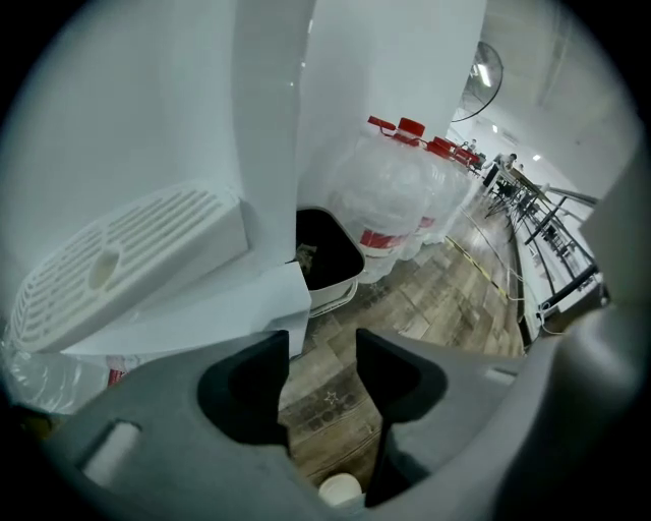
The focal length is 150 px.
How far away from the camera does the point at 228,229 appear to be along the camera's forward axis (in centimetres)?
6.2

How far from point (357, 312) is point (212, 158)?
1.735 feet

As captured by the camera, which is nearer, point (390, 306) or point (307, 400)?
point (307, 400)

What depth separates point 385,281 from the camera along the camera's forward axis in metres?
0.60

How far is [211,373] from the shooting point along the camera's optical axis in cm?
4.3

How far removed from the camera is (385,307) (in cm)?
52.4

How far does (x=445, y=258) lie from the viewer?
74.8cm

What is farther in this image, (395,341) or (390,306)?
(390,306)

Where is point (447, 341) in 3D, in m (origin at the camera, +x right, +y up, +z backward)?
(0.470, -0.326, -0.462)

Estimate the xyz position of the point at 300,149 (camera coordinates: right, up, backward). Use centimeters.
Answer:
(-6.1, 26.2, -32.3)

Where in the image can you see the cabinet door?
(219, 324)

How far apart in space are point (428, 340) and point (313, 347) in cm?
41.6

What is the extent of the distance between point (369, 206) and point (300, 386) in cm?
49.0

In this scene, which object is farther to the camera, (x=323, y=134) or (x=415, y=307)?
(x=415, y=307)

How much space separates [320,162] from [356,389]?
637mm

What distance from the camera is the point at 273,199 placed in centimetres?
7.0

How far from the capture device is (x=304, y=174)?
381 mm

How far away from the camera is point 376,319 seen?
494 mm
